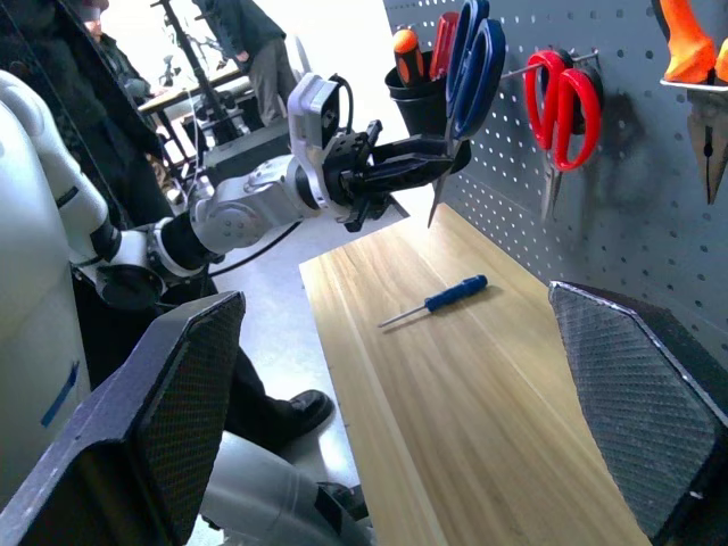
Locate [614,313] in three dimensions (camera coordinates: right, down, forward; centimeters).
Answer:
(4.5, 0.7, 7.8)

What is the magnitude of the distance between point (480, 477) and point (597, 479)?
3.45 inches

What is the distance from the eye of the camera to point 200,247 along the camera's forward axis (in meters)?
0.462

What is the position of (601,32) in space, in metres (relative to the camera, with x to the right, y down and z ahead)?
(0.161, -0.159, 0.294)

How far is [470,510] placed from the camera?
35.2 centimetres

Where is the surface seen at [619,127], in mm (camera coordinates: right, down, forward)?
(184, -102, 313)

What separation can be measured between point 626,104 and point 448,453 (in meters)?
0.308

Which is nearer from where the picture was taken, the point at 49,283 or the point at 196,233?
the point at 49,283

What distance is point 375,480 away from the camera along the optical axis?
40.2 cm

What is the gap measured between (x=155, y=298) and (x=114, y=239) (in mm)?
76

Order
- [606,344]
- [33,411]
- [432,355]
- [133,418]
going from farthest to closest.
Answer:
[432,355] → [33,411] → [606,344] → [133,418]

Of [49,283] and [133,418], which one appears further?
[49,283]

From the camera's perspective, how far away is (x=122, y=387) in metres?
0.064

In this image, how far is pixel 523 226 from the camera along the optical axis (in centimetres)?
53.6

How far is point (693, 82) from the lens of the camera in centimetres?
20.8

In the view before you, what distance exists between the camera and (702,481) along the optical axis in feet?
0.200

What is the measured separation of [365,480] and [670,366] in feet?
1.263

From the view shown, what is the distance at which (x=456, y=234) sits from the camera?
2.303 ft

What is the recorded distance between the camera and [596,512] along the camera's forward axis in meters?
0.320

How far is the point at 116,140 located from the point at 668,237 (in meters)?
0.937

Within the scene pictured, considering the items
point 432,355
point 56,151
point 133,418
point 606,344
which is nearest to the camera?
point 133,418

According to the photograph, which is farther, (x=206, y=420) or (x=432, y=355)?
(x=432, y=355)
